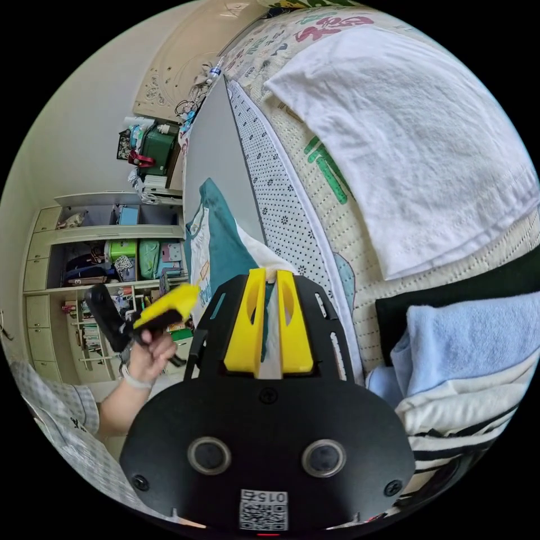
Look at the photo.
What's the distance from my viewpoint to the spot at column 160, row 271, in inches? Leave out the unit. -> 70.4
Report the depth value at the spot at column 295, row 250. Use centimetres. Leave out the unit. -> 18.1
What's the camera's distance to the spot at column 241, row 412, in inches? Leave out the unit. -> 1.5
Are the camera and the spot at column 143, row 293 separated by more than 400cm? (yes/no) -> No
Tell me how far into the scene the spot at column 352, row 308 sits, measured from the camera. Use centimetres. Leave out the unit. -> 14.1
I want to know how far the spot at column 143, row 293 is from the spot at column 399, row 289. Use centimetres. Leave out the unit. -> 230.4
